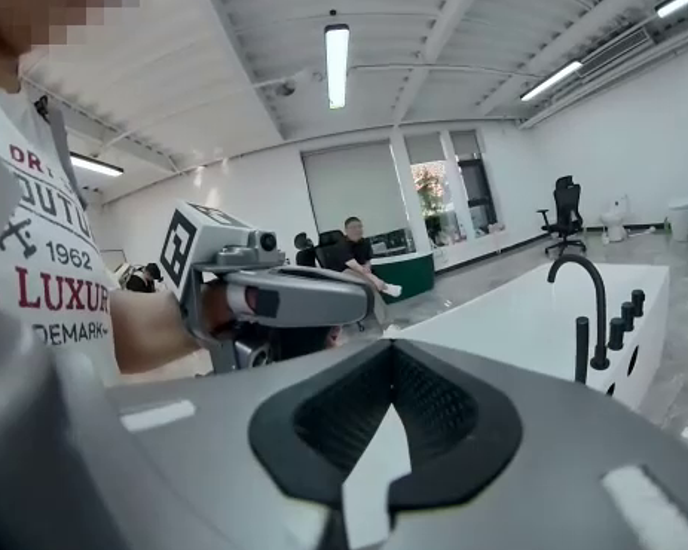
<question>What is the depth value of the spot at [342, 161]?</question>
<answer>about 3.52 m</answer>
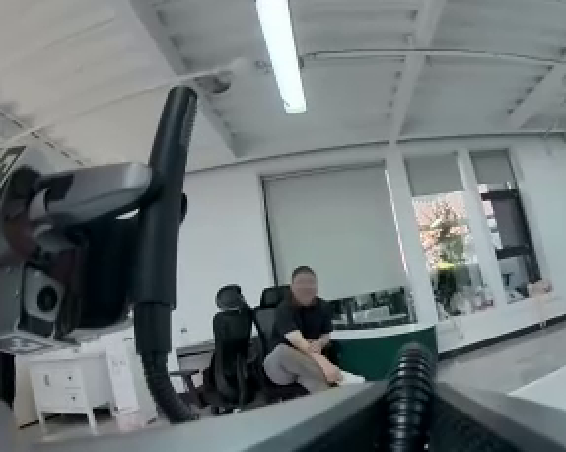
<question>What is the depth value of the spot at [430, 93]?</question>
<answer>about 2.79 m</answer>
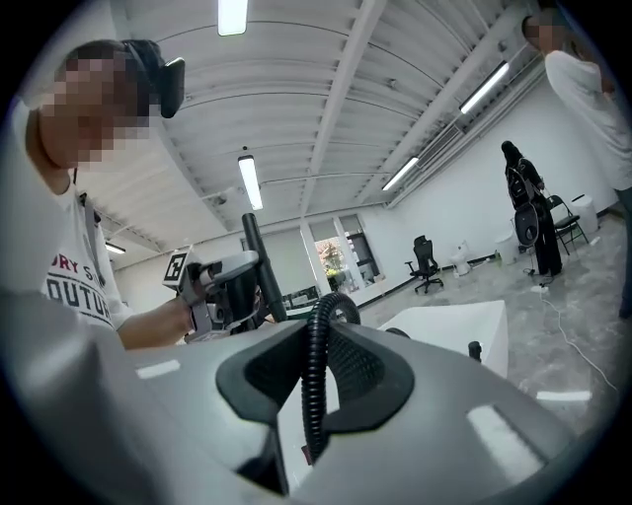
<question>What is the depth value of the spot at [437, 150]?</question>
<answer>about 2.30 m</answer>
